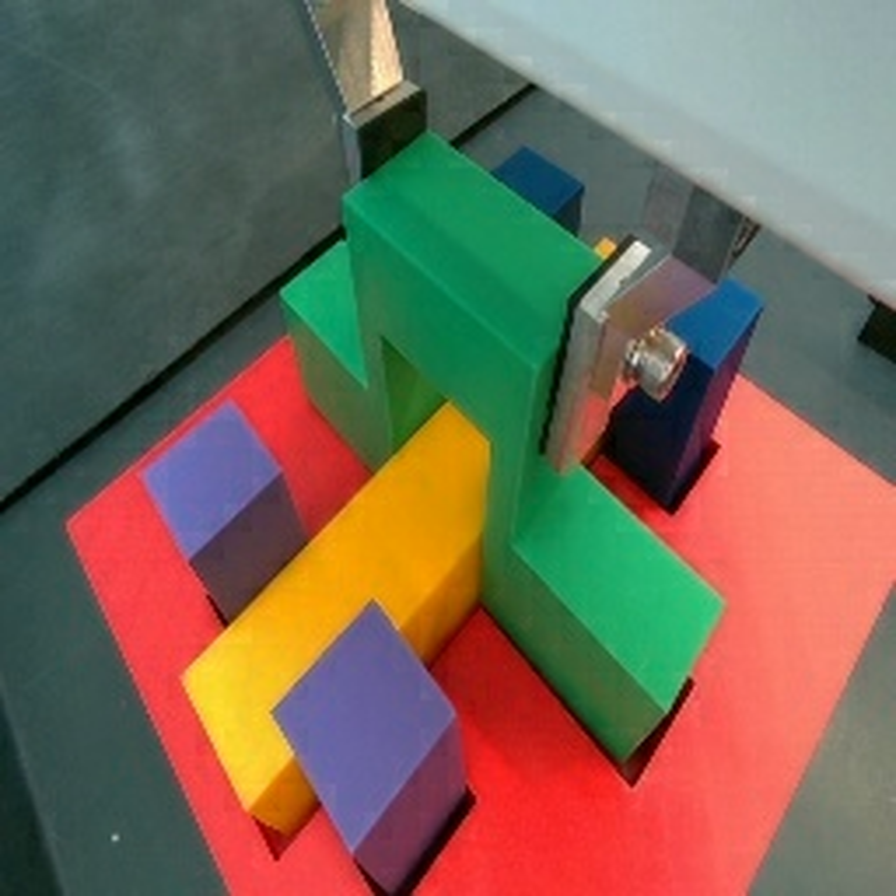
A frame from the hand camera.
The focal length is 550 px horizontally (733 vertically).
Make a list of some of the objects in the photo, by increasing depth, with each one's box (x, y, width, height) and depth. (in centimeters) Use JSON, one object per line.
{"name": "purple block", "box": [273, 602, 193, 290], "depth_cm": 11.8}
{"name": "purple block", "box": [144, 402, 160, 218], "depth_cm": 14.9}
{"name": "yellow block", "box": [186, 406, 304, 427], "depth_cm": 16.9}
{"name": "blue block", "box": [606, 280, 157, 231], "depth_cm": 18.5}
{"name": "red board", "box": [70, 343, 826, 553], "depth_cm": 19.2}
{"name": "blue block", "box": [494, 147, 90, 87], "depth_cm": 20.4}
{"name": "yellow block", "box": [595, 238, 21, 21], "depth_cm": 21.8}

